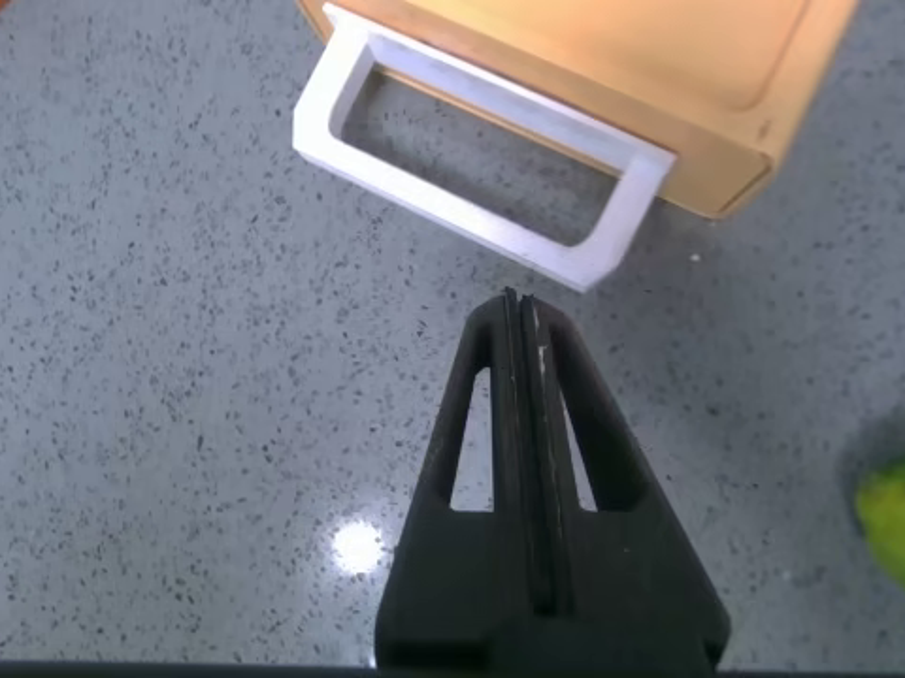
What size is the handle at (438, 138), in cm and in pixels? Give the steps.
Actual size ≈ 14.5 cm
Edges: (310, 81), (637, 227)
Size in the image = √((637 - 310)² + (227 - 81)²) = 358 px
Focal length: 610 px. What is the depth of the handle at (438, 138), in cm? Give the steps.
Distance = focal length · actual size / size in the image = 610 · 14.5 / 358 = 24.7 cm
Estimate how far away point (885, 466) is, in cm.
25.5
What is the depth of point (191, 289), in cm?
29.5
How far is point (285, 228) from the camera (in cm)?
29.2
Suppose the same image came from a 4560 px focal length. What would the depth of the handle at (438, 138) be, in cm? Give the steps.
Distance = focal length · actual size / size in the image = 4560 · 14.5 / 358 = 184.7 cm
